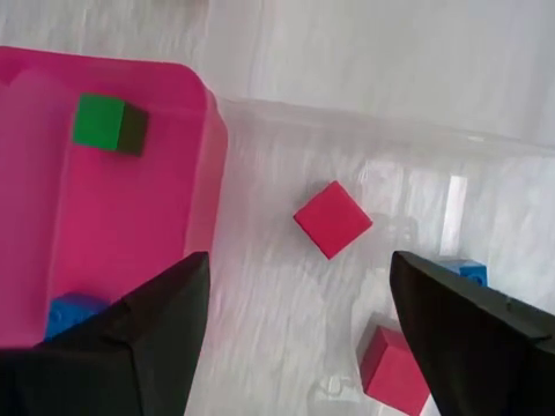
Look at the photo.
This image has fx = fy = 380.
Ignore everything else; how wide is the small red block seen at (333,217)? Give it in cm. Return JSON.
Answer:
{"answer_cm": 3.0}
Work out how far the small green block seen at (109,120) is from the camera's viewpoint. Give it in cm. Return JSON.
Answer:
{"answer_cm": 21.8}
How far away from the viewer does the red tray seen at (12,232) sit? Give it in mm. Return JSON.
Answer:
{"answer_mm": 228}
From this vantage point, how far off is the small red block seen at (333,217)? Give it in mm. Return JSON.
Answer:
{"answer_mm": 199}
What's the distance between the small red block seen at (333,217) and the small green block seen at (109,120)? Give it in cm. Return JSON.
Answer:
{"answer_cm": 13.9}
